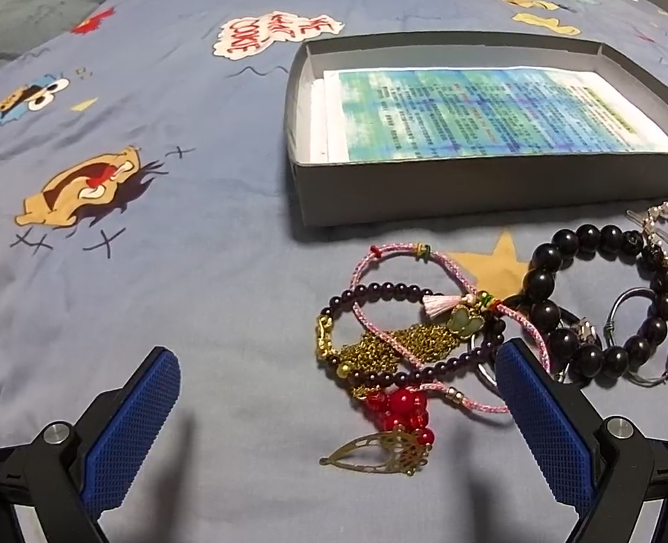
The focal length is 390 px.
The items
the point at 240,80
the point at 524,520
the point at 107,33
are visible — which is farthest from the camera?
the point at 107,33

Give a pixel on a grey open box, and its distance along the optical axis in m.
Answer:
(505,187), 0.170 m

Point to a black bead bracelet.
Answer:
(594, 302)

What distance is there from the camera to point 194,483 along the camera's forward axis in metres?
0.125

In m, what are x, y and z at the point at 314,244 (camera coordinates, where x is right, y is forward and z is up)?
(-0.009, 0.184, 0.013)

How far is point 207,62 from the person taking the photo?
0.341m

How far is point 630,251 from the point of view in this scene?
0.160m

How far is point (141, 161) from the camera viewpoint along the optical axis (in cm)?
24.2

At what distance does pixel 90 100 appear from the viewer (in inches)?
12.31

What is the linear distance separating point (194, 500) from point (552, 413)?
0.403 ft

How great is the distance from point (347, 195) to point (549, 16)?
1.720ft

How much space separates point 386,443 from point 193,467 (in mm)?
72

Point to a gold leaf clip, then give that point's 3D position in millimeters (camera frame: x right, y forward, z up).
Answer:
(378, 455), at (16, 134, -69)

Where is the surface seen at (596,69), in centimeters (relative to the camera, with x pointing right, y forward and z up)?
(26.1, 28.6, 19.4)

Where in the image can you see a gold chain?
[390, 350]

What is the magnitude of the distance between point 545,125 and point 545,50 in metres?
0.118

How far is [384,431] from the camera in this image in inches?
5.29

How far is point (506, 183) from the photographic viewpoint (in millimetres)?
168

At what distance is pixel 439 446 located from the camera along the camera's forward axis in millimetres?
136

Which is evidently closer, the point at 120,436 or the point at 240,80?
the point at 120,436
